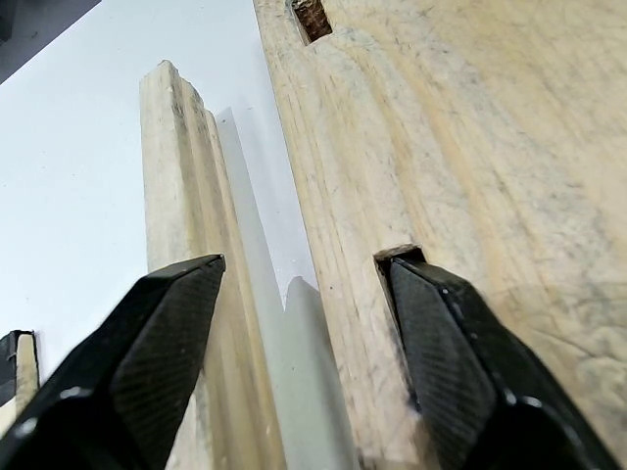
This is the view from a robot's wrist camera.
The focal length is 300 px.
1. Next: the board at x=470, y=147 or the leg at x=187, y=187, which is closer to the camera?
the board
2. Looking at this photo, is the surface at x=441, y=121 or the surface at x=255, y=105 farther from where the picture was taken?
the surface at x=255, y=105
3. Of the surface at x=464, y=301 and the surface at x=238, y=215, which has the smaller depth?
the surface at x=464, y=301
